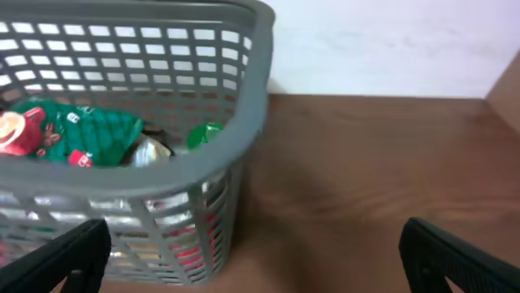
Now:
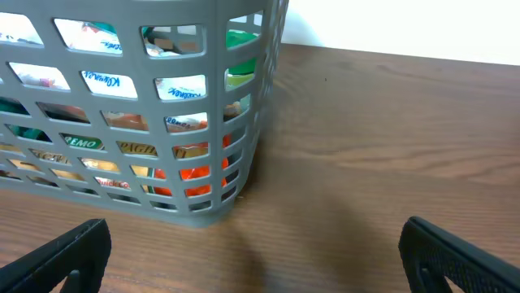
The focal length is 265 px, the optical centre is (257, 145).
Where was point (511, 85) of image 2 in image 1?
[437, 119]
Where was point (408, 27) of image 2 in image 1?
[354, 74]
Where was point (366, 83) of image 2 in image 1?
[322, 130]
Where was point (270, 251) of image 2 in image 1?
out of view
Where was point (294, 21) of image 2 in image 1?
hidden
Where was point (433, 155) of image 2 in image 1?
[372, 197]
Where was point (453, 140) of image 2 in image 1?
[388, 181]
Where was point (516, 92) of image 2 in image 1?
[440, 126]
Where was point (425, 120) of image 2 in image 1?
[368, 163]
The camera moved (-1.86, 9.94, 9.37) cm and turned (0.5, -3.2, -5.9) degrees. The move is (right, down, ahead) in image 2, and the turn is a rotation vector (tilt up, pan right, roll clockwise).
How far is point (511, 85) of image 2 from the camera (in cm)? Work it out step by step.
Same point in image 1: (437, 119)
Lens distortion: small
Corrected for the turn = (437, 119) rotated by (-0.5, 3.2, 5.9) degrees = (461, 140)
Parallax in y = 140 - 85 = 55 px
Pixels from centre = 140 - 145 = -5 px
Depth = (focal length × move down - pixels from centre × move ahead) / parallax = (265 × 9.94 - (-5) × 9.37) / 55 = (2634.1 - (-46.85)) / 55 = 2680.95 / 55 = 48.7 cm
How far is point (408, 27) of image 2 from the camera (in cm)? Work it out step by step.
Same point in image 1: (354, 74)
Lens distortion: small
Corrected for the turn = (354, 74) rotated by (-0.5, 3.2, 5.9) degrees = (378, 86)
Parallax in y = 86 - 27 = 59 px
Pixels from centre = 86 - 145 = -59 px
Depth = (focal length × move down - pixels from centre × move ahead) / parallax = (265 × 9.94 - (-59) × 9.37) / 59 = (2634.1 - (-552.83)) / 59 = 3186.93 / 59 = 54.0 cm
